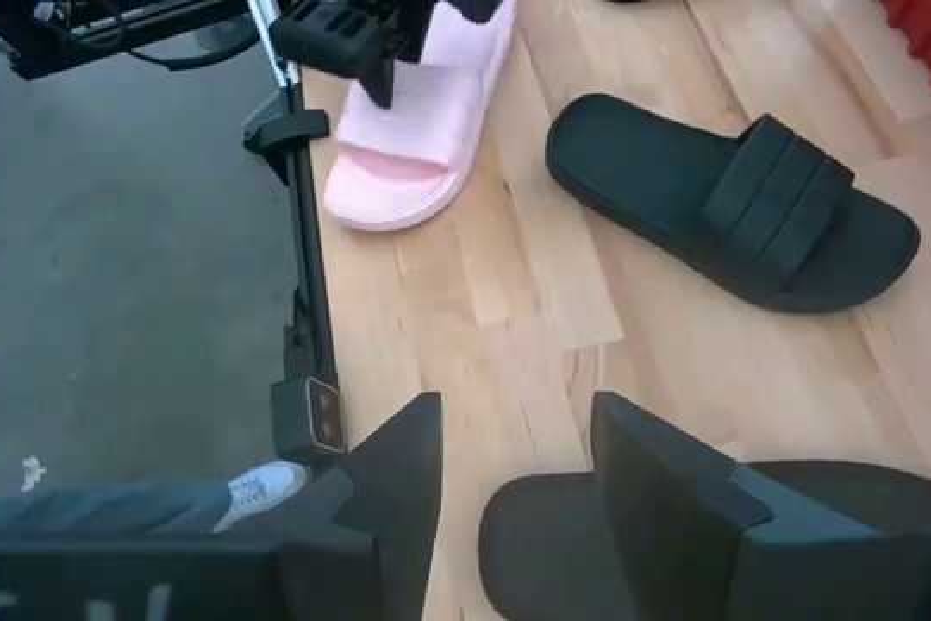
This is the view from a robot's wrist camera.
Q: Give your best guess for how wide the black slide at pixel (745, 204) is. Use a full sentence.
A: Side to side, the width of the black slide at pixel (745, 204) is about 0.097 m.
Q: wondering how long the black slide at pixel (745, 204) is
Use a full sentence.
A: The longest side of the black slide at pixel (745, 204) is approximately 0.231 m.
Q: What distance is there between the pale pink foam slide at pixel (409, 145) and the black slide at pixel (745, 204)? Use a full sentence.
A: distance from the pale pink foam slide at pixel (409, 145) to the black slide at pixel (745, 204) is roughly 0.231 m
Q: i need the depth for the pale pink foam slide at pixel (409, 145)
Use a full sentence.
A: The z-distance from the camera to the pale pink foam slide at pixel (409, 145) is 0.411 m.
